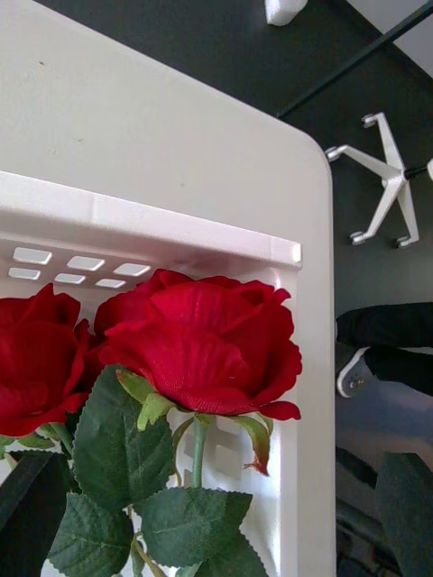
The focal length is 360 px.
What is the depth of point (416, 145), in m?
2.12
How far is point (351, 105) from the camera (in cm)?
179.7
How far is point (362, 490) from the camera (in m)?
1.42
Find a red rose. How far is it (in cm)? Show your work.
Location: (41, 357)
Endpoints: (44, 288), (44, 424)
Size in the image = 424 - 288 = 136 px
Physical size: about 6.7 cm
Depth = focal length * physical size / size in the image = 360 * 6.7 / 136 = 17.7 cm
